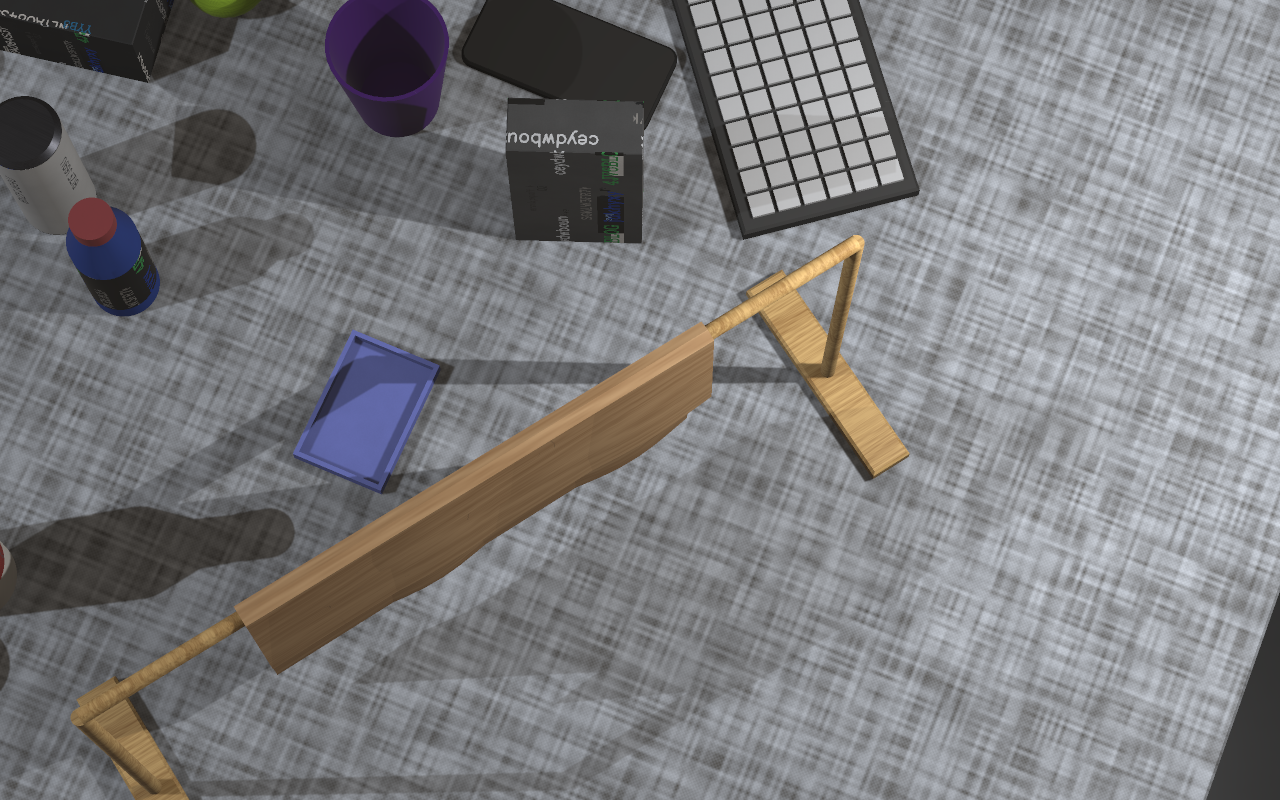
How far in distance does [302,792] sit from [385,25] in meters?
0.54

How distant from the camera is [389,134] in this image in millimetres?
1988

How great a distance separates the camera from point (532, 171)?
184.3cm

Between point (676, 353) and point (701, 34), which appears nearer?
point (676, 353)

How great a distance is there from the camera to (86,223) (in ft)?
6.02

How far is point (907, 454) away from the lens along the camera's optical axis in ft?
6.29

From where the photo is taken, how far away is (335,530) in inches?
75.21

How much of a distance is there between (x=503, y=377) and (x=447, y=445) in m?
0.06

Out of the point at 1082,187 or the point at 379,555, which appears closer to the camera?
the point at 379,555

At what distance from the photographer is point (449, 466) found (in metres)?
1.92

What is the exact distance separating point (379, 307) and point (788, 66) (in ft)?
1.12

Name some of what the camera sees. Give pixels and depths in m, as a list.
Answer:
- bottle [111,258]: 1.859 m
- cup [389,61]: 2.004 m

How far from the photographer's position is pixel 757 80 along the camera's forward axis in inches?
78.32

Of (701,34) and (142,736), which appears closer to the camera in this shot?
(142,736)

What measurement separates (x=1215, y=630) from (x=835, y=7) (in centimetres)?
52.0

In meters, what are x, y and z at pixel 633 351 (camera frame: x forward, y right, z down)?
(1.948, -0.005, -0.034)

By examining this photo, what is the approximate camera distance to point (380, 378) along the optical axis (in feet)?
6.36

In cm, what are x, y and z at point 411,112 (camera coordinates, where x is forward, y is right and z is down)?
(193.8, -16.0, -20.1)
